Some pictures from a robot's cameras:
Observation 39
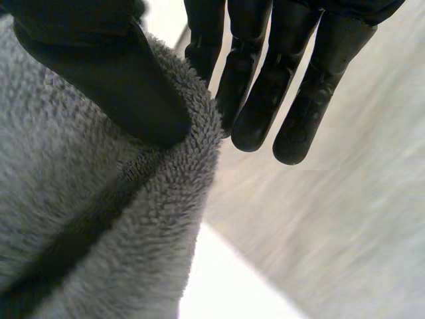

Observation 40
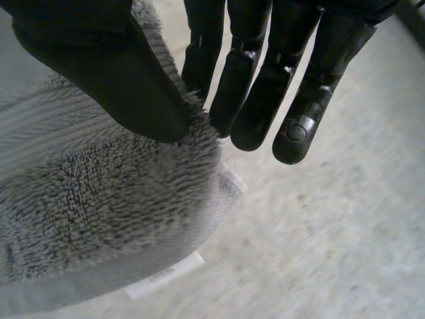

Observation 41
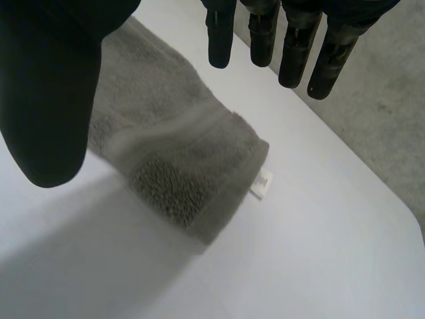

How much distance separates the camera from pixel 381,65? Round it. 53 cm.
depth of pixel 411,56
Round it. 50 cm.
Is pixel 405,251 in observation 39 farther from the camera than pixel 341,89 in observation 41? No.
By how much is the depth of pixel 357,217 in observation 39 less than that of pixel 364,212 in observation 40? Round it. 18 cm.
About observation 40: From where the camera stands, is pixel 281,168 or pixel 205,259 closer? Pixel 205,259.
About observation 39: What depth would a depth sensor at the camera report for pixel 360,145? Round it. 48 cm.
